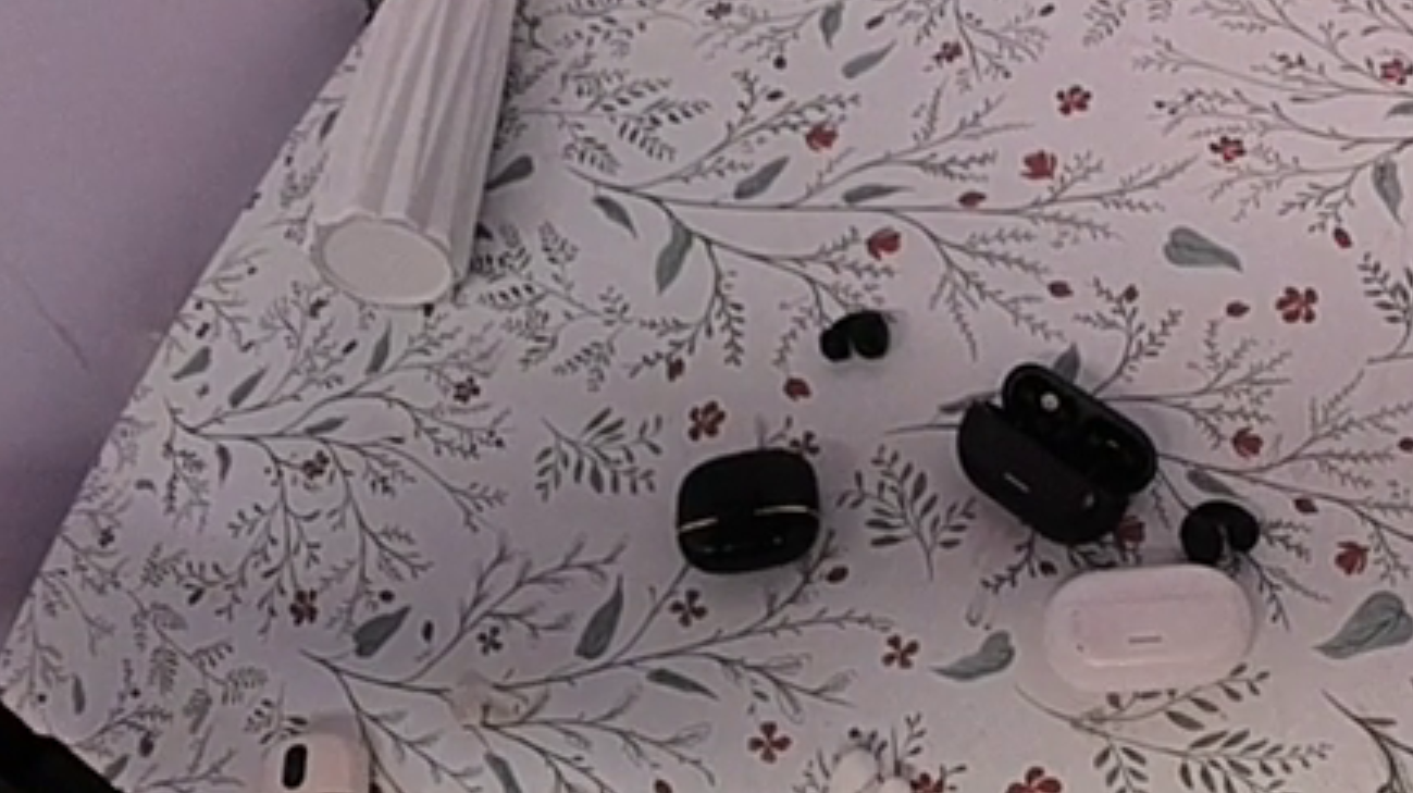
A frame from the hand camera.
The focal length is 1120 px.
Moving the ribbed white cylinder over to the closed white case seen at (1143, 631) requires a horizontal shift in the frame to the right.
If the open black case seen at (1055, 451) were picked up and set down at the ribbed white cylinder, it would have traveled across the image to the left.
Vertical direction in the photo, the closed white case seen at (1143, 631) to the open black case seen at (1055, 451): up.
To reach the closed black case seen at (748, 510), the closed white case seen at (1143, 631) would have to move horizontally in the image, toward the left.
the ribbed white cylinder is the destination; in depth from the camera, the closed white case seen at (1143, 631) goes farther
The answer for where the closed black case seen at (748, 510) is vertically in the image relative to the ribbed white cylinder is down.
